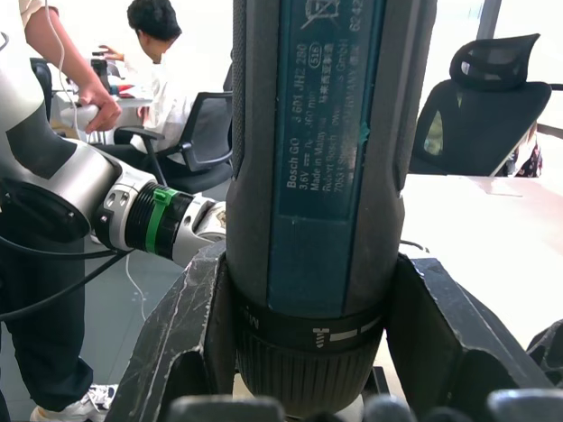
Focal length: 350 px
- the surface at (x=374, y=222) camera distance (cm): 6.5
- depth reading for the surface at (x=177, y=223) (cm): 26.1
- closest to lens, the surface at (x=547, y=253) or the surface at (x=81, y=365): surface at (x=547, y=253)
- sensor-to-surface at (x=23, y=357) distance (cm): 82.2
- the surface at (x=329, y=209) distance from lens (cm): 6.3
- depth of the surface at (x=364, y=115) (cm): 5.9
